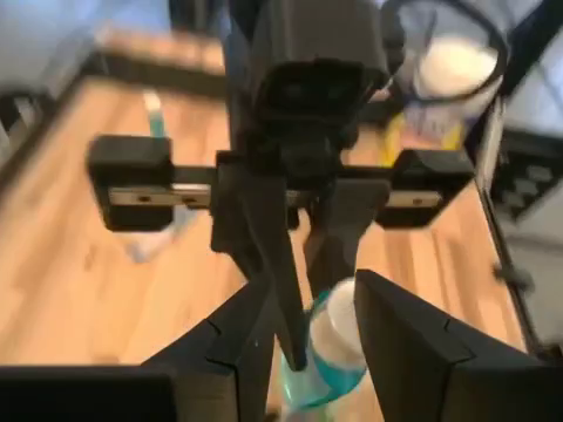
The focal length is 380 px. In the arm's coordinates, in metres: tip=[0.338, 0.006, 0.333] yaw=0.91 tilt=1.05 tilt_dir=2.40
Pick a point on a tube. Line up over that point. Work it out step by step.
Tube: at (325, 345)
Spot straight below the gripper: (295, 338)
Gap right in the picture ≈ 0.004 m
Gap up in the picture ≈ -0.013 m
Picture right, in the arm's axes = (cos(yaw), sin(yaw)) = (cos(0.91), sin(0.91)) = (0.614, 0.790)
Picture up, in the arm's axes = (-sin(yaw), cos(yaw)) = (-0.790, 0.614)
Move = gap right × picture right + gap up × picture up = 0.004 × (0.614, 0.790) + (-0.013) × (-0.790, 0.614) = (0.013, -0.005) m
New position = tip + move = (0.338, 0.006) + (0.013, -0.005) = (0.351, 0.001) m
Distance to move = √(0.013² + (-0.005)²) = 0.014 m
Lined up to begin with (within 0.02 m)? 0.014 < 0.02, so yes
